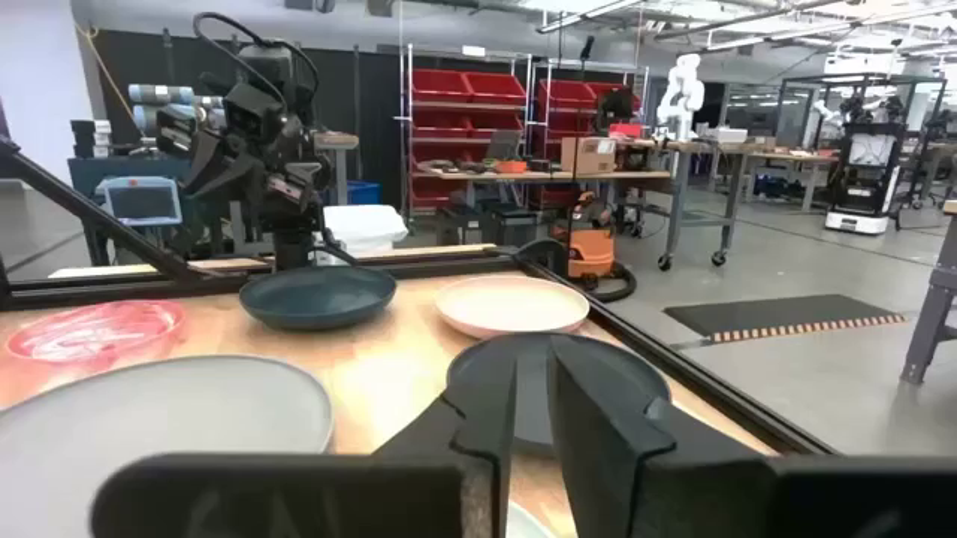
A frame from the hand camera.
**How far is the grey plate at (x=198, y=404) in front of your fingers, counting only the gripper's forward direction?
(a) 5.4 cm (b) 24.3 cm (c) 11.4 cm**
b

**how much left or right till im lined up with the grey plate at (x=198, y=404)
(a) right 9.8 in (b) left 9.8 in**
b

